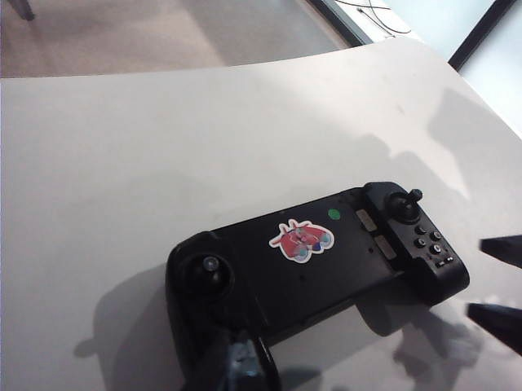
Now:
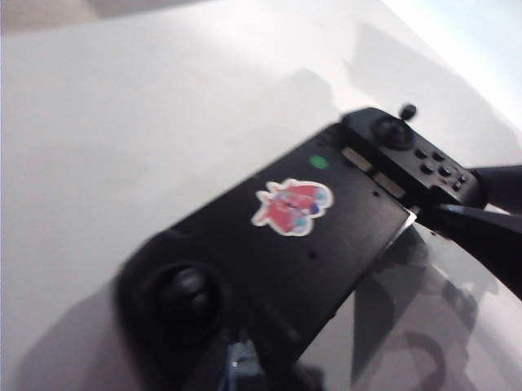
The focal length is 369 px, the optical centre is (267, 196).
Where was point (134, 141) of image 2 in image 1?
[233, 140]
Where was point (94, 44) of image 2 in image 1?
[219, 81]
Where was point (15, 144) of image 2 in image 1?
[169, 132]
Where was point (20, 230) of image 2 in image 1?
[165, 175]
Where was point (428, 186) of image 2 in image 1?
moved
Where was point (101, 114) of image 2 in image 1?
[217, 122]
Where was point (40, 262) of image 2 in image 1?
[172, 193]
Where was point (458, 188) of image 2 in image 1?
moved
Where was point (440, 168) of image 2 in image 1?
moved
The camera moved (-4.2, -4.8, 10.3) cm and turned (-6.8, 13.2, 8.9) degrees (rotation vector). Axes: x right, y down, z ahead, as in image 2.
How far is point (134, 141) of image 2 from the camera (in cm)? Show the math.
In image 1: (233, 140)
Lens distortion: small
Corrected for the turn = (233, 140) rotated by (6.8, -13.2, -8.9) degrees = (129, 103)
Disparity in y = 103 − 141 = -38 px
Pixels from centre = 103 − 196 = -93 px
Depth = (focal length × move down − pixels from centre × move ahead) ÷ disparity = (369 × (-4.8) − (-93) × 10.3) ÷ (-38) = (-1771.2 − (-957.9)) ÷ (-38) = -813.3 ÷ (-38) = 21.4 cm
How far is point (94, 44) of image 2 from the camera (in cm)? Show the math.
In image 1: (219, 81)
Lens distortion: small
Corrected for the turn = (219, 81) rotated by (6.8, -13.2, -8.9) degrees = (100, 38)
Disparity in x = 100 − 94 = 6 px, too small to triangulate
Depth ≈ 24.7 cm
